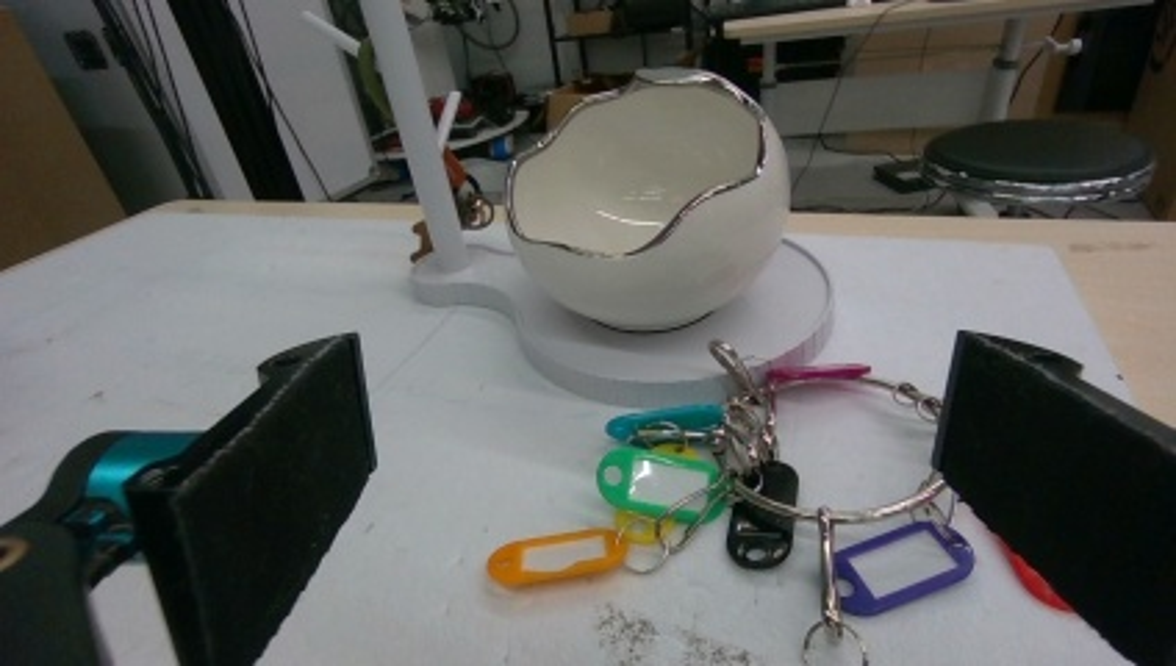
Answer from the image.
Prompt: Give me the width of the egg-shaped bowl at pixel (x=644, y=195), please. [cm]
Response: 12.5 cm.

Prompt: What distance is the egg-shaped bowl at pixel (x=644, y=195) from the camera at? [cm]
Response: 33.2 cm.

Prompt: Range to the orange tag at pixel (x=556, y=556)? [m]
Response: 0.206 m.

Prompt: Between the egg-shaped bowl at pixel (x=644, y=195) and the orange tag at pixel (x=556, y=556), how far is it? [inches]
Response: 7.9 in.

